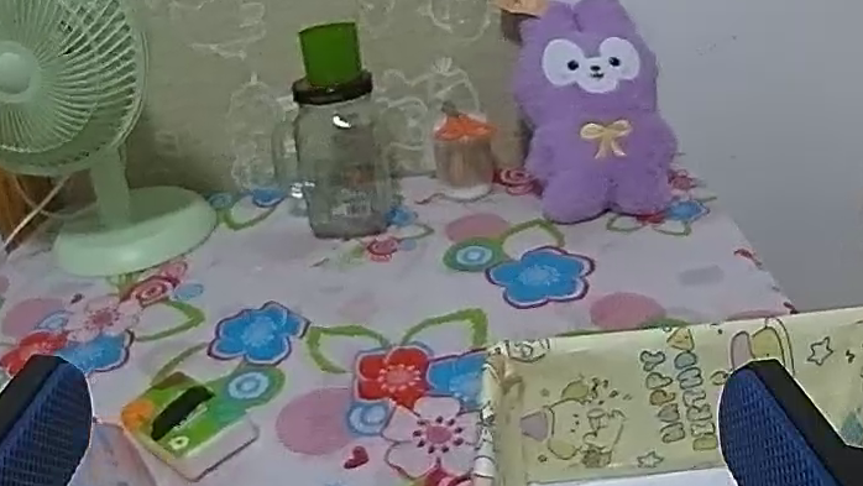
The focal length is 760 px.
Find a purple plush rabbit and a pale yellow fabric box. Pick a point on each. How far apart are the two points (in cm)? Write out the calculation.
Purple plush rabbit: at (584, 84), depth ~ 66.5 cm
Pale yellow fabric box: at (591, 402), depth ~ 33.4 cm
Offset across the image ~ 18.9 cm
Depth offset = 66.5 - 33.4 = 33.1 cm
Distance = sqrt(offset across the image**2 + depth offset**2) = sqrt(18.9**2 + 33.1**2) = 38.1 cm
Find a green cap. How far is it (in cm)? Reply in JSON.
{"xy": [330, 51], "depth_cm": 64.5}
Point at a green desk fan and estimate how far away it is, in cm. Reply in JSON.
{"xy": [27, 34], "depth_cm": 54.7}
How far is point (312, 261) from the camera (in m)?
0.65
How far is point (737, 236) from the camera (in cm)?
59.4
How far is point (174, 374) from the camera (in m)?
0.46
